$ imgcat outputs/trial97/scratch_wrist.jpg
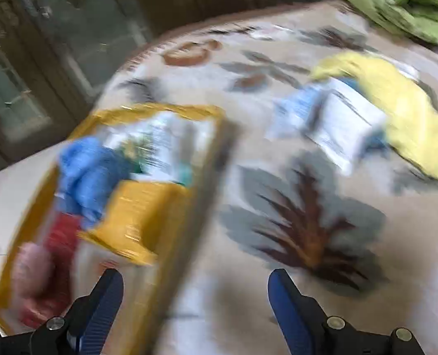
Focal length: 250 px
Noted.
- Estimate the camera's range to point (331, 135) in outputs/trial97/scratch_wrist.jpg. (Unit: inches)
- Around 9.4 inches.
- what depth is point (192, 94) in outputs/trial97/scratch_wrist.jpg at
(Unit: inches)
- Around 14.1 inches.
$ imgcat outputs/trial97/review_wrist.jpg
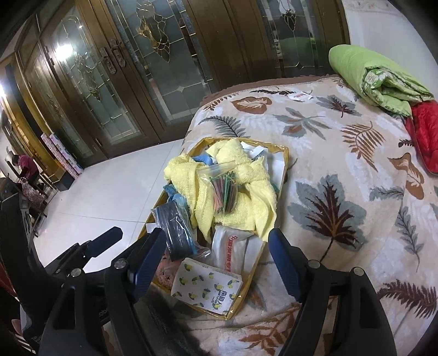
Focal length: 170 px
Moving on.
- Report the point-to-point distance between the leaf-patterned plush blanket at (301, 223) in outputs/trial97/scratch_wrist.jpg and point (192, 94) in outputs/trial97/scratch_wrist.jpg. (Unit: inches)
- Around 9.7 inches.
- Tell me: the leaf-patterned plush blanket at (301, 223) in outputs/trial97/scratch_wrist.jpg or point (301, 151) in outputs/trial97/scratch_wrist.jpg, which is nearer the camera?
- The leaf-patterned plush blanket at (301, 223) in outputs/trial97/scratch_wrist.jpg.
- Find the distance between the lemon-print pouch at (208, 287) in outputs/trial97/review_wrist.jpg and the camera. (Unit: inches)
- Around 6.6 inches.
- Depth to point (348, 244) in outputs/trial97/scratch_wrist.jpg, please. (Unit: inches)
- Around 7.1 inches.
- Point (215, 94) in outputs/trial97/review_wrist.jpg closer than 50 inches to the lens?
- Yep.
